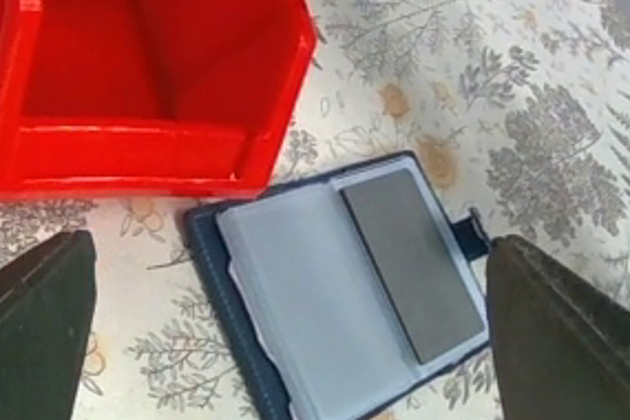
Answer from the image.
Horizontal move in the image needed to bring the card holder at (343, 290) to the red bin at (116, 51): left.
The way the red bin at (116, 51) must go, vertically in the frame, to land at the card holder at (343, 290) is down.
